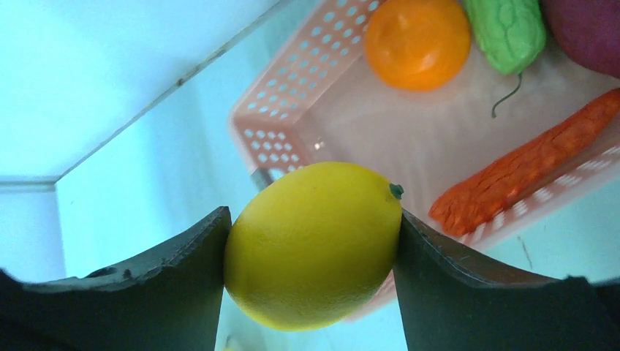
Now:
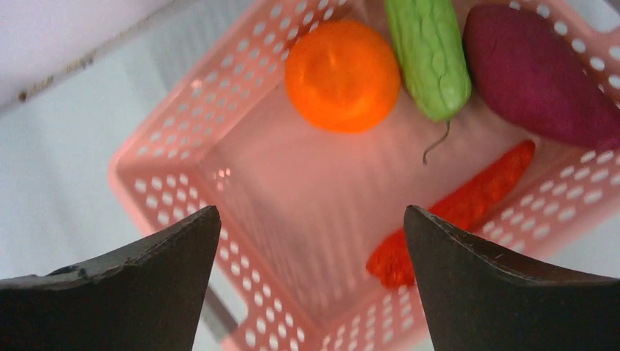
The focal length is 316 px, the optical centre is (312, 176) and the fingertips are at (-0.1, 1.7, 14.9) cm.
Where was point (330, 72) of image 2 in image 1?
[400, 32]
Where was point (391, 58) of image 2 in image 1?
[460, 16]
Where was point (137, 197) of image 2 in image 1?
[245, 140]
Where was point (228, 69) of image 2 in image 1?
[317, 40]
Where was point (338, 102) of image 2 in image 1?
[407, 59]
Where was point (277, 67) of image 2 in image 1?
[360, 39]
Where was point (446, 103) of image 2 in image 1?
[514, 53]
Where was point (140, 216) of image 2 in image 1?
[247, 154]
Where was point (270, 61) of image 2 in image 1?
[353, 32]
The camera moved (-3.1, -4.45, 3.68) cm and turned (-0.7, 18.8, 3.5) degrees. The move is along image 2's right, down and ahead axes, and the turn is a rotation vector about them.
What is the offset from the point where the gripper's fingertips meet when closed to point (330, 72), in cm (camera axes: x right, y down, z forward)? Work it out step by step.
Match in image 1: (400, 32)
Lens distortion: small
Corrected for the turn = (400, 32) rotated by (0.7, -18.8, -3.5) degrees = (286, 30)
Shift in x = 286 - 330 = -44 px
Pixels from centre = 286 - 312 = -26 px
Depth = (focal length × move right - pixels from centre × move ahead) / shift = (316 × (-3.1) - (-26) × 3.68) / (-44) = (-979.6 - (-95.68)) / (-44) = -883.92 / (-44) = 20.1 cm
Right of the camera = (x - centre x) × depth / focal length = (330 - 312) × 20.1 / 316 = 1.1 cm
Down from the camera = (y - centre y) × depth / focal length = (72 - 176) × 20.1 / 316 = -6.6 cm
From the fingertips = (right, down, depth) - fingertips = (1.1, -6.6, 20.1) - (-0.1, 1.7, 14.9) = (1.2, -8.3, 5.2) cm
Between the fingers? no
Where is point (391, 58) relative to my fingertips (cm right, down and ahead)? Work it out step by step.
Match in image 1: (460, 16)
Lens distortion: small
Corrected for the turn = (460, 16) rotated by (0.7, -18.8, -3.5) degrees = (338, 20)
Shift in x = 338 - 391 = -53 px
Pixels from centre = 338 - 312 = 26 px
Depth = (focal length × move right - pixels from centre × move ahead) / shift = (316 × (-3.1) - 26 × 3.68) / (-53) = (-979.6 - 95.68) / (-53) = -1075.28 / (-53) = 20.3 cm
Right of the camera = (x - centre x) × depth / focal length = (391 - 312) × 20.3 / 316 = 5.1 cm
Down from the camera = (y - centre y) × depth / focal length = (58 - 176) × 20.3 / 316 = -7.6 cm
From the fingertips = (right, down, depth) - fingertips = (5.1, -7.6, 20.3) - (-0.1, 1.7, 14.9) = (5.2, -9.3, 5.4) cm
Between the fingers? no
